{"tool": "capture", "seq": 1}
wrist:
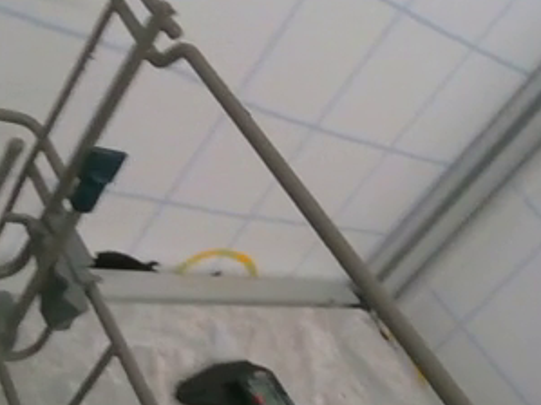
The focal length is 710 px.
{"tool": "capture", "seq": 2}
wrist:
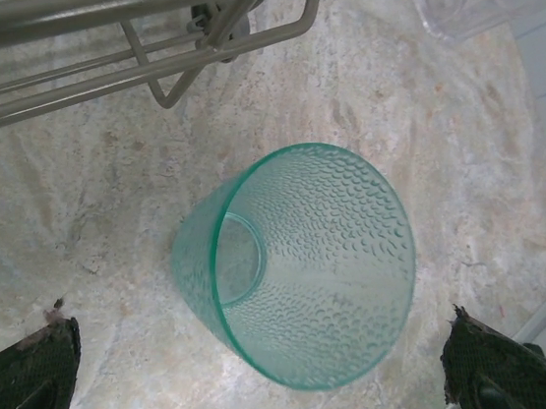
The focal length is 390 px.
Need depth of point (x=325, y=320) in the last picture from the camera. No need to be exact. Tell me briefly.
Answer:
That's 16 cm.
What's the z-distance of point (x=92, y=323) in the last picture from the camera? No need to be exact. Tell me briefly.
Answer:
The camera is 17 cm from point (x=92, y=323) in the last picture.
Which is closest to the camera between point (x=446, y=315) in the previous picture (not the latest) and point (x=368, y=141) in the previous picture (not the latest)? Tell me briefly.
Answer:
Point (x=368, y=141) in the previous picture (not the latest) is closest.
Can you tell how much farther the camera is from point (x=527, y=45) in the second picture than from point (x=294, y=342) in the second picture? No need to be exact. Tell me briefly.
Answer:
Looks like 26 cm.
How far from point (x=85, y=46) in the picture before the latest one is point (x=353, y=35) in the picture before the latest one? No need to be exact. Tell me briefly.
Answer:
They're about 15 cm apart.
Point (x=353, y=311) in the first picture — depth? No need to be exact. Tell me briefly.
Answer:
Its depth is about 51 cm.
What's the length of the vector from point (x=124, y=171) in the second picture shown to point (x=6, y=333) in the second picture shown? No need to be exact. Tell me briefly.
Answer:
About 9 cm.
